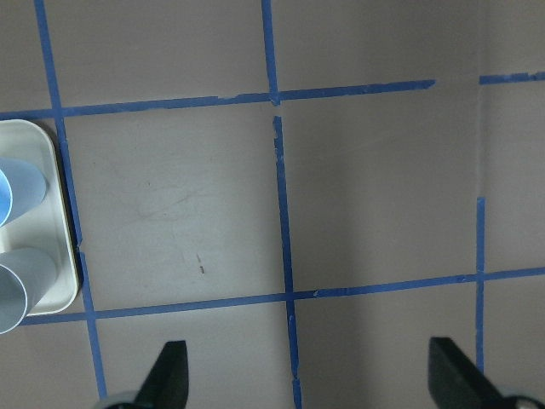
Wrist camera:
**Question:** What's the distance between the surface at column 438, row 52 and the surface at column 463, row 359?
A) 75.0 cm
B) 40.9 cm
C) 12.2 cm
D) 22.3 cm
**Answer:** B

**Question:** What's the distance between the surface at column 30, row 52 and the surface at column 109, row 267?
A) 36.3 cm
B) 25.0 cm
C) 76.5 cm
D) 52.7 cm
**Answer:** B

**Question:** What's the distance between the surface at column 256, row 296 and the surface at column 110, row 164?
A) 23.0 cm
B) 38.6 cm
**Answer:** A

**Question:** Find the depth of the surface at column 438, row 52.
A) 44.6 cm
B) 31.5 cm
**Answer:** A

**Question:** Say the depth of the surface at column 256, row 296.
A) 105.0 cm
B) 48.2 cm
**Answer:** B

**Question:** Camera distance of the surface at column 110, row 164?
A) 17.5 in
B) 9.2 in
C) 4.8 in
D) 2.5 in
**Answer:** A

